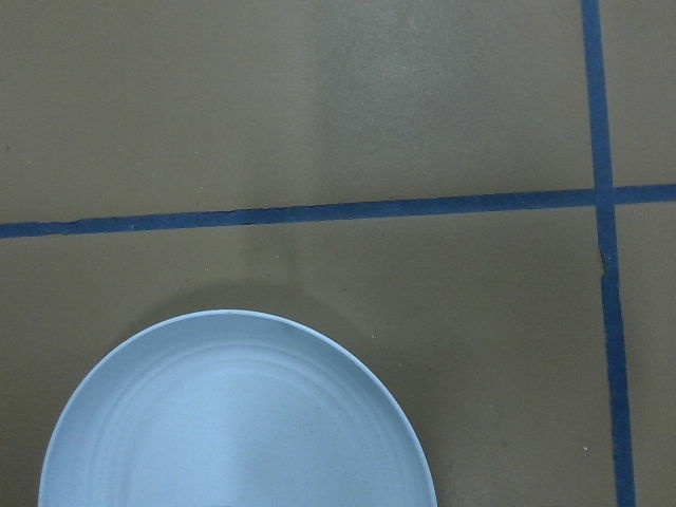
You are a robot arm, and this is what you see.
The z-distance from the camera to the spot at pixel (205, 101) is 31.9 cm.
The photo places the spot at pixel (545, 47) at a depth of 29.3 cm.
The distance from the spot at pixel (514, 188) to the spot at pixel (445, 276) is 6.6 cm.
